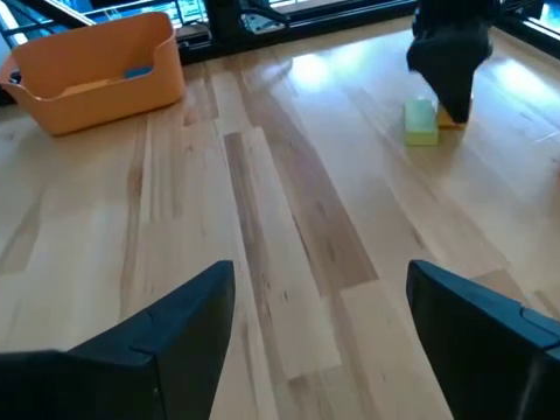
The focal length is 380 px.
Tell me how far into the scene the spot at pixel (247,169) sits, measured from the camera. 370 mm.
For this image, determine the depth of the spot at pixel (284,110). 440 mm.
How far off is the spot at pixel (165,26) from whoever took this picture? 512 mm.
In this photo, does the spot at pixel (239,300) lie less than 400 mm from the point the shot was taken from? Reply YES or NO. YES.
